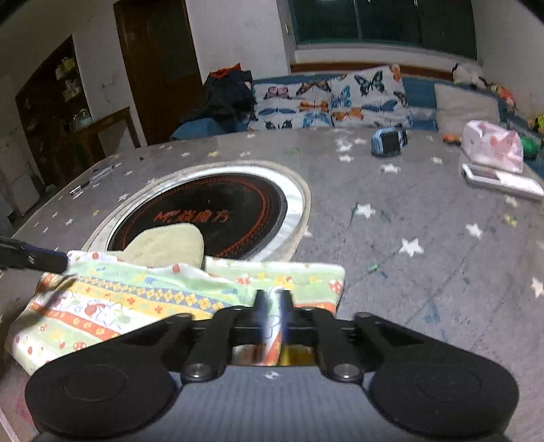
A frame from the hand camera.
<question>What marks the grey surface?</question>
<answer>It is scattered with small, irregular whitish flecks.</answer>
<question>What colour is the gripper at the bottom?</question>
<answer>Black.</answer>
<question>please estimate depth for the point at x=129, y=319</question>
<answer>155 mm</answer>
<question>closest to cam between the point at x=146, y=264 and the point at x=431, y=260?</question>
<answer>The point at x=431, y=260</answer>
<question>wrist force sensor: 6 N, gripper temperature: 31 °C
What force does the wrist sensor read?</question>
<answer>6 N.</answer>
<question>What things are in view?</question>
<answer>A black gripper, a speckled grey surface, crumpled patterned cloth, a dark round shape with a pale rim, a small dark block, a pinkish-white object and a dark door.</answer>
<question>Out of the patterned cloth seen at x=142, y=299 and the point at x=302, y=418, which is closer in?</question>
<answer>The point at x=302, y=418</answer>
